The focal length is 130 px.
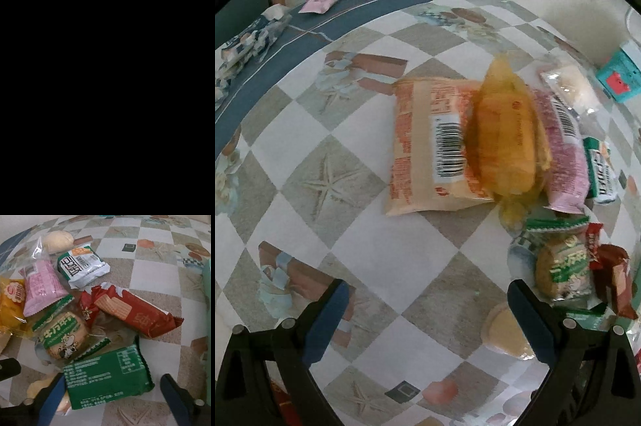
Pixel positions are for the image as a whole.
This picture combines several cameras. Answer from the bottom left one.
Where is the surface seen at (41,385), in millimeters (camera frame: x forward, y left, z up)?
(99, 58, -55)

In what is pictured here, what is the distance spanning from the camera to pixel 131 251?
0.627 feet

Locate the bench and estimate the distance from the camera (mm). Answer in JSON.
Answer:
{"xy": [153, 275], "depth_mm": 163}

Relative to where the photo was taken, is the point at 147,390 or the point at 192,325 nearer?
the point at 147,390

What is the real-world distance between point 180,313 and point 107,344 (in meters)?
0.089

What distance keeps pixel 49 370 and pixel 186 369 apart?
147 millimetres

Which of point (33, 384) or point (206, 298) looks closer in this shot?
point (33, 384)

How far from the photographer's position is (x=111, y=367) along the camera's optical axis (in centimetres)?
10.1

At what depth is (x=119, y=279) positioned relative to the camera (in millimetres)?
168

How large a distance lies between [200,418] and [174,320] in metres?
0.070

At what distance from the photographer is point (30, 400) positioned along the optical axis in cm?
6.3

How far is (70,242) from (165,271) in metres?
0.169

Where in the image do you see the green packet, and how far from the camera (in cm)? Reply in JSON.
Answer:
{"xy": [108, 377], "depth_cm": 9.8}

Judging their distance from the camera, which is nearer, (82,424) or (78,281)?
(82,424)

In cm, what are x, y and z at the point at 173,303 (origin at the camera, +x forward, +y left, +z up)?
(14.1, -7.9, 2.1)

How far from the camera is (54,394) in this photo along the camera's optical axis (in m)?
0.079

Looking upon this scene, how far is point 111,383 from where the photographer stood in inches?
3.77

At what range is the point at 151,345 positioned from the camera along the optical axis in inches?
4.97

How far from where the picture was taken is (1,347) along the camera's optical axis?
0.144m
